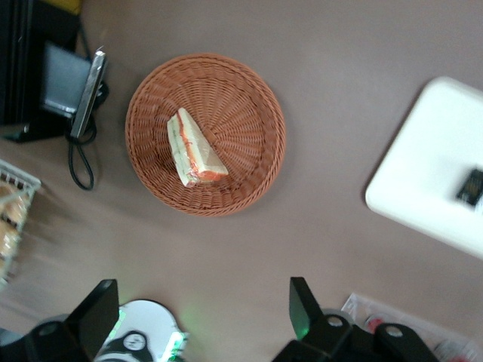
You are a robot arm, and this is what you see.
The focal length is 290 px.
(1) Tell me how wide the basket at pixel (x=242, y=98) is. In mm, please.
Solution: 296 millimetres
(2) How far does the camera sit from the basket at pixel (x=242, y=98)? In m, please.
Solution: 0.551 metres
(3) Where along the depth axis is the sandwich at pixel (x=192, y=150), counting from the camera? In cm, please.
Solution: 49.5 centimetres
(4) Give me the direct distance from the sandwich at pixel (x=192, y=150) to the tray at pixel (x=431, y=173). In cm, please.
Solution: 45.5 centimetres
